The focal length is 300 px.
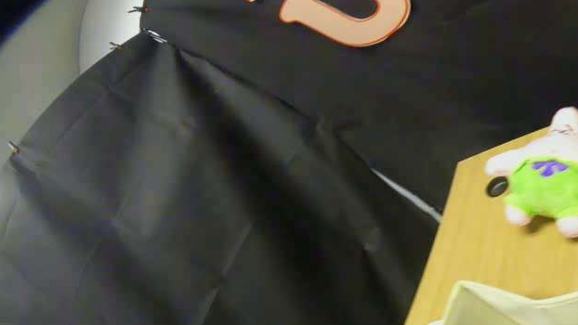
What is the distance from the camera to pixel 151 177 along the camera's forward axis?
0.87 metres

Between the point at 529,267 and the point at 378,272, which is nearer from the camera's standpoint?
the point at 529,267

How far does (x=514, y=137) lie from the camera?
0.67m

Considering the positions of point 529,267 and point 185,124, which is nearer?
point 529,267

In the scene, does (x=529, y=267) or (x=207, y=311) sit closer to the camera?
(x=529, y=267)

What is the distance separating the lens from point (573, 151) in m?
0.28

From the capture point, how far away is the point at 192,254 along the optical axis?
80.5 centimetres

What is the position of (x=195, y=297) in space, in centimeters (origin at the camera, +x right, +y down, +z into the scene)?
(-28.4, 39.9, 74.9)

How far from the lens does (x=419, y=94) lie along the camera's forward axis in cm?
77.2

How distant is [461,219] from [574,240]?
11.94 inches

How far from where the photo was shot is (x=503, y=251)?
1.302 feet

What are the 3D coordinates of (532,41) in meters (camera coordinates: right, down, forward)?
(0.456, -0.347, 0.451)

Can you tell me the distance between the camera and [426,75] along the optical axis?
2.329 ft

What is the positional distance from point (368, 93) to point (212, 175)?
53.7 cm

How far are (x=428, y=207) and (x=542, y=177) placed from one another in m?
0.82

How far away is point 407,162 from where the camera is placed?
3.311 ft

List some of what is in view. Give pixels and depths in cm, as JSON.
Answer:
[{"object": "pink starfish plush toy", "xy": [559, 176], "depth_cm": 27.4}]

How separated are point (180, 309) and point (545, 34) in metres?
1.16
